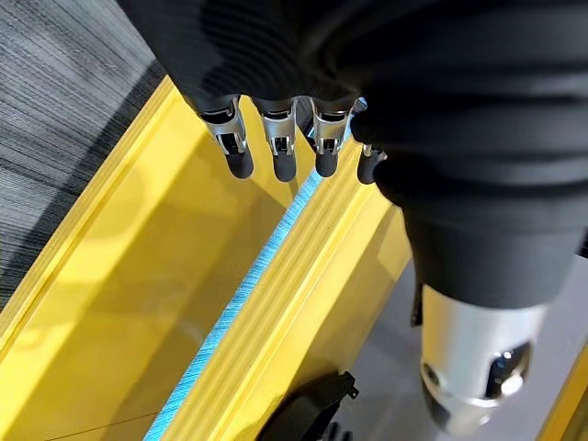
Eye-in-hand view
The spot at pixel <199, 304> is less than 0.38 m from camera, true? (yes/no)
no
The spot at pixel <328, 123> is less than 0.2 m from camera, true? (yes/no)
yes
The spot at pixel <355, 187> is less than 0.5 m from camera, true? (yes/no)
yes
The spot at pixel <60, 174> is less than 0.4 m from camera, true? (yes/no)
no
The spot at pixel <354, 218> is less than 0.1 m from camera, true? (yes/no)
no
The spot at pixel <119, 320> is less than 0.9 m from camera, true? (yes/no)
yes
